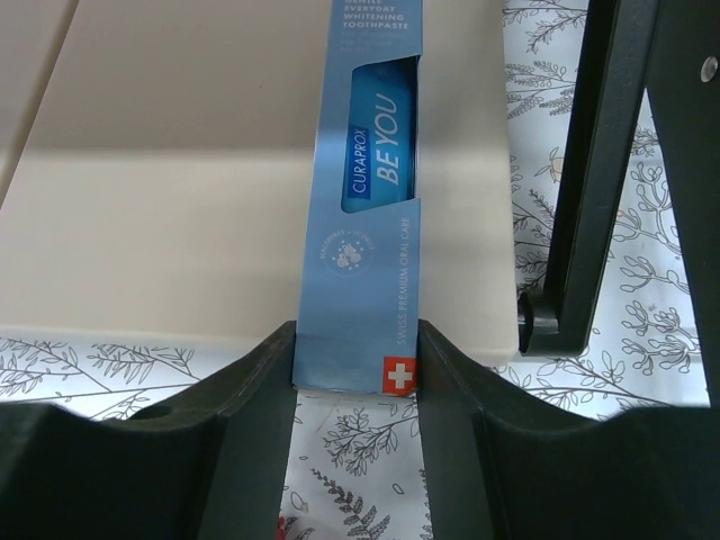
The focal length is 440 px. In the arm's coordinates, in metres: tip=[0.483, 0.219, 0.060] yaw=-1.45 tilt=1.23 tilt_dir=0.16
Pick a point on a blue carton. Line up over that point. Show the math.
Blue carton: pixel (356, 342)
Going straight down, the gripper lands at: (356, 331)
Error right in the picture: about 0.002 m
Error up in the picture: about -0.007 m
Picture right, in the arm's axes = (cos(yaw), sin(yaw)) = (cos(-1.45), sin(-1.45)) = (0.121, -0.993)
Picture up, in the arm's axes = (-sin(yaw), cos(yaw)) = (0.993, 0.121)
Move = error right * picture right + error up * picture up = 0.002 * (0.121, -0.993) + (-0.007) * (0.993, 0.121) = (-0.007, -0.003) m
New position = tip + move = (0.483, 0.219) + (-0.007, -0.003) = (0.476, 0.216) m
Distance to move = sqrt((-0.007)^2 + (-0.003)^2) = 0.008 m
Lined up to begin with (within 0.02 m)? 0.008 < 0.02, so yes
